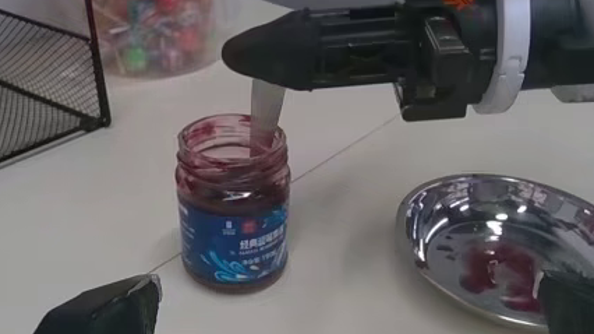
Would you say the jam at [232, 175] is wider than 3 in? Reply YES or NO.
NO

